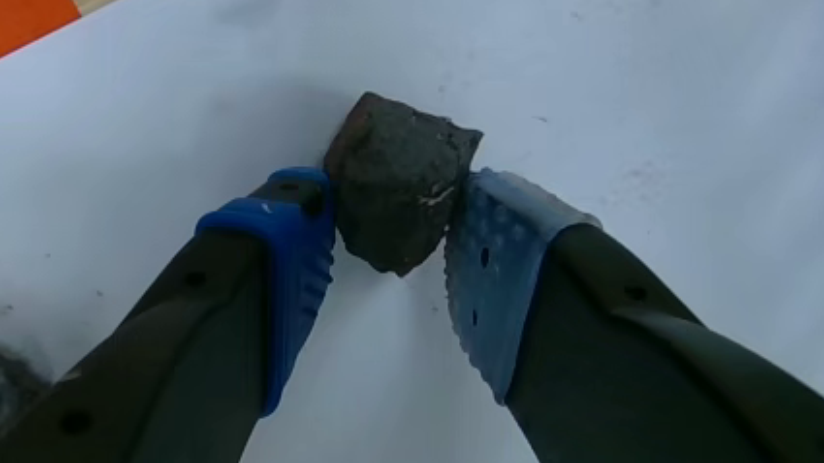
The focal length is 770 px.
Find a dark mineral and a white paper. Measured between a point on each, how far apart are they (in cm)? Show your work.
Dark mineral: pixel (400, 179), depth: about 11.8 cm
White paper: pixel (687, 6), depth: about 11.7 cm
Difference across the image: about 5.2 cm
Depth difference = 11.8 - 11.7 = 0.1 cm
Straight-line distance = sqrt(difference across the image^2 + depth difference^2) = sqrt(5.2^2 + 0.1^2) = 5.2 cm
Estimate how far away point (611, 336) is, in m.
0.09
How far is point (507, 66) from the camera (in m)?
0.12
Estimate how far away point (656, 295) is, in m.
0.09
